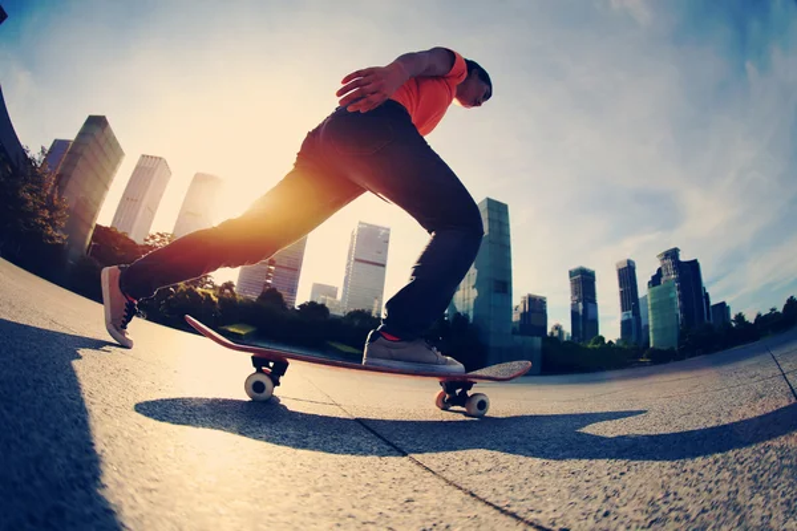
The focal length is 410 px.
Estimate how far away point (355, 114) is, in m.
1.003
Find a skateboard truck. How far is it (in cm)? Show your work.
Pixel: (462, 398)
Opposite edges: (437, 393), (489, 408)
Span in the image = √((489 − 437)² + (408 − 393)²) = 54 px
Real span ≈ 13.8 cm
Depth = focal length × real span ÷ span in the image = 410 × 13.8 ÷ 54 = 104.8 cm
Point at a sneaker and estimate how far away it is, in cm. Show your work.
Pixel: (408, 356)
Opposite edges: (365, 347), (464, 368)
Span in the image = √((464 − 365)² + (368 − 347)²) = 101 px
Real span ≈ 24.7 cm
Depth = focal length × real span ÷ span in the image = 410 × 24.7 ÷ 101 = 100.3 cm
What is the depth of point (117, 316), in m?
1.153
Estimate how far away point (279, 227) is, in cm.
114.7
